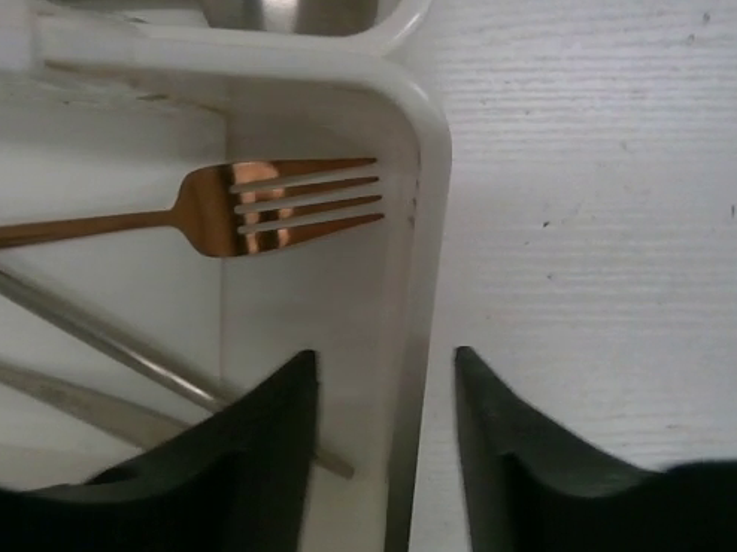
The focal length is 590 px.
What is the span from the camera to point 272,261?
19.1 cm

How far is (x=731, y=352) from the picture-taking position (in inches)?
7.21

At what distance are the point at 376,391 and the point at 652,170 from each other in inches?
4.41

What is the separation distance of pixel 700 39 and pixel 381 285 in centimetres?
12.1

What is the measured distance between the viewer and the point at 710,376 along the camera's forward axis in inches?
7.30

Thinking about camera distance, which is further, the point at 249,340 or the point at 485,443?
the point at 249,340

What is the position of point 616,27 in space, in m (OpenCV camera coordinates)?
(0.074, -0.074, 0.172)

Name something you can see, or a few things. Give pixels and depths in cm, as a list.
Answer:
- copper fork (261, 206): 17.9 cm

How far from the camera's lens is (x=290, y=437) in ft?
0.35

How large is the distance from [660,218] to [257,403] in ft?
0.46

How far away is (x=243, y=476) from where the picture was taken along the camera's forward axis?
0.08 meters

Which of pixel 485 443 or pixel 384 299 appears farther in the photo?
pixel 384 299

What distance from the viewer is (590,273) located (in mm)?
185

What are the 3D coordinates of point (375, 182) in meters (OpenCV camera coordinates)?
(0.002, -0.028, 0.180)

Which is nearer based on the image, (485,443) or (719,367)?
(485,443)

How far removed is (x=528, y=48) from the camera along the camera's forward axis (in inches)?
6.93

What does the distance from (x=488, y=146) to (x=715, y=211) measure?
7.4 centimetres

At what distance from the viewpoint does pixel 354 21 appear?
17.4 cm
